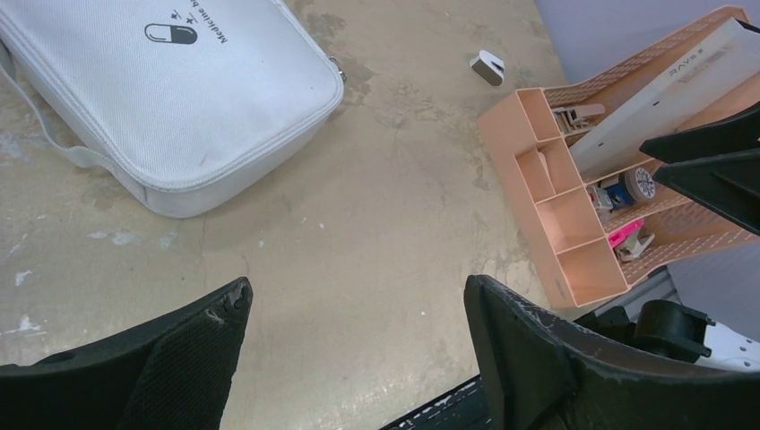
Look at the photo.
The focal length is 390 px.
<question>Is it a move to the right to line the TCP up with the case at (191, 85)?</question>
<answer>no</answer>
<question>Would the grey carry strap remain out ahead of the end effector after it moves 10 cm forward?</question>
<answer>yes</answer>
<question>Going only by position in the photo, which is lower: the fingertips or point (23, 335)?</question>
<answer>Point (23, 335).</answer>
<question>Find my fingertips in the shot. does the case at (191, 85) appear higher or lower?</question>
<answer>Higher.</answer>
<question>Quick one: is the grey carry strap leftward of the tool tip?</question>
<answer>yes</answer>
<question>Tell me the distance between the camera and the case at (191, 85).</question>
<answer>Approximately 32.2 cm.</answer>
